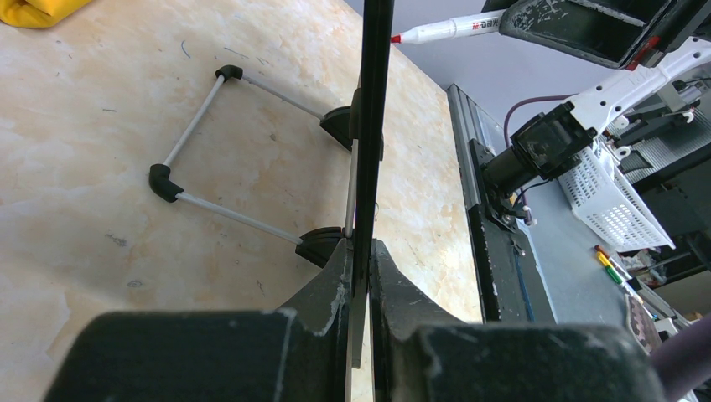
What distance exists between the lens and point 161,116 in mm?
249

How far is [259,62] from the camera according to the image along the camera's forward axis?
0.36 m

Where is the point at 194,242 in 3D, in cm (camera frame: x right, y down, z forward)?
(-9.9, 2.5, 21.4)

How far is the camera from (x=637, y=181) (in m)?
5.02

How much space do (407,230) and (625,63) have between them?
0.22 metres

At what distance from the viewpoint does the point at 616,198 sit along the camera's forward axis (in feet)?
2.64

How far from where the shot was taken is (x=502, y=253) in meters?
0.46

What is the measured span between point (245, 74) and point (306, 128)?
7.5 cm

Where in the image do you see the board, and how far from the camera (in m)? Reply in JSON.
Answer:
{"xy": [375, 101], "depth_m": 0.084}

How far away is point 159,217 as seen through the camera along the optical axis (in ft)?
0.69

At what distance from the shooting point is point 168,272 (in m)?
0.20

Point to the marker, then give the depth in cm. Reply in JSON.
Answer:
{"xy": [444, 28], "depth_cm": 18.4}

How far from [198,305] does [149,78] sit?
0.566 feet

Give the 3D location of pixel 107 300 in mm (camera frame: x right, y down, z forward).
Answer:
(-121, 47, 170)

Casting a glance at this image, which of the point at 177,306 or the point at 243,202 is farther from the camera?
the point at 243,202

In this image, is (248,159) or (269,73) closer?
(248,159)

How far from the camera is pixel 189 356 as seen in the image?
34 mm

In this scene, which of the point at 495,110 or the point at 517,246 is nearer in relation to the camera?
the point at 517,246

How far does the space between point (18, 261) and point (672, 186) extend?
228.56 inches
